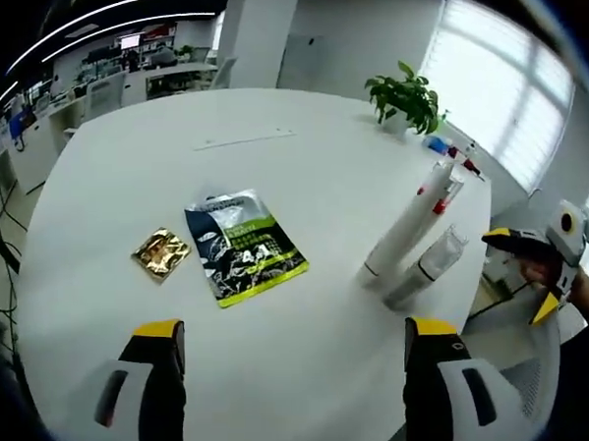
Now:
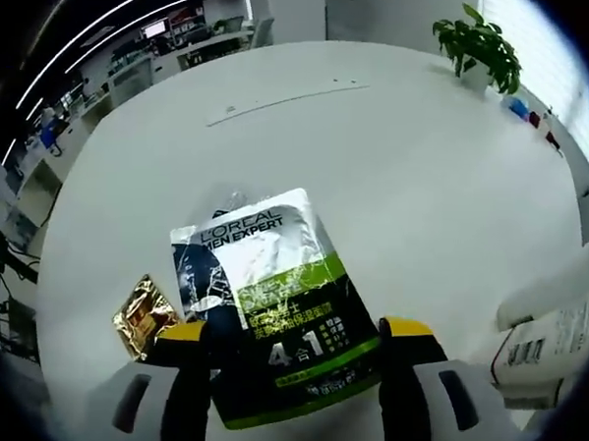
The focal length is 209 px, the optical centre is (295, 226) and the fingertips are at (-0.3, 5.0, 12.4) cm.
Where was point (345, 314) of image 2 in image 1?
[277, 239]
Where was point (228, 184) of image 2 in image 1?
[211, 186]
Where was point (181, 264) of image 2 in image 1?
[190, 219]
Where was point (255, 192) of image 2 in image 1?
[228, 190]
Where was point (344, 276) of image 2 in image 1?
[276, 223]
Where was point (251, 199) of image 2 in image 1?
[226, 193]
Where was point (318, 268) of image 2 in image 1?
[263, 221]
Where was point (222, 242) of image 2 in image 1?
[214, 210]
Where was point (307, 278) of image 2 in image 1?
[258, 224]
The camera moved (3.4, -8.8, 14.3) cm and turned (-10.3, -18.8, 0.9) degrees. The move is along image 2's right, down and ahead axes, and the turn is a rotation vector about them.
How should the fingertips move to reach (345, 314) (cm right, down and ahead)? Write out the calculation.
Same point in image 1: (277, 239)
Lens distortion: too large to triangulate
Estimated depth ≈ 11.9 cm
Right of the camera ≈ 3.1 cm
Down from the camera ≈ 5.5 cm
Offset = (right, down, depth) − fingertips = (3.1, 5.5, 11.9) − (-0.3, 5.0, 12.4) = (3.4, 0.5, -0.5) cm
Would the fingertips close on that exact spot? maybe
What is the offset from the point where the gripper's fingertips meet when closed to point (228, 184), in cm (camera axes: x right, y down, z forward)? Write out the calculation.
Same point in image 1: (211, 186)
Lens distortion: too large to triangulate
Estimated depth ≈ 18.9 cm
Right of the camera ≈ -6.4 cm
Down from the camera ≈ -4.1 cm
Offset = (right, down, depth) − fingertips = (-6.4, -4.1, 18.9) − (-0.3, 5.0, 12.4) = (-6.1, -9.1, 6.5) cm
Would the fingertips close on that exact spot? no
